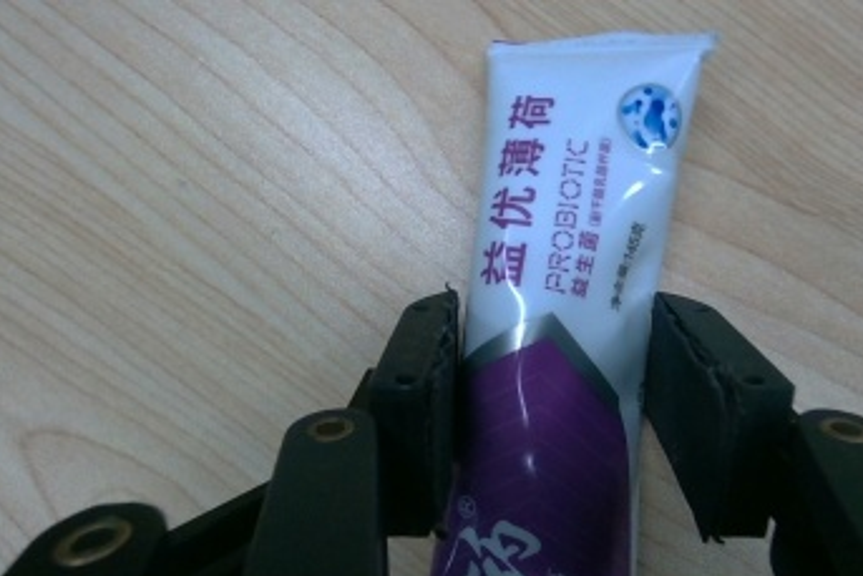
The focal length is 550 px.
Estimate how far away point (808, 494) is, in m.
0.060
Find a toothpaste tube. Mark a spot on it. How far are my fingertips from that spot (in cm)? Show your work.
Where the fingertips would meet: pixel (553, 333), depth ≈ 11.2 cm
Toothpaste tube: pixel (590, 94), depth ≈ 10.2 cm
Forward = object depth − fingertip depth = 10.2 − 11.2 = -1.0 cm
Right of the fingertips ≈ 0.6 cm
Down from the fingertips ≈ -4.5 cm
Total distance = √(forward² + right² + down²) = √((-1.0)² + 0.6² + (-4.5)²) = 4.6 cm
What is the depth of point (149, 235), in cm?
11.7
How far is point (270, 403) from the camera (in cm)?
11.1
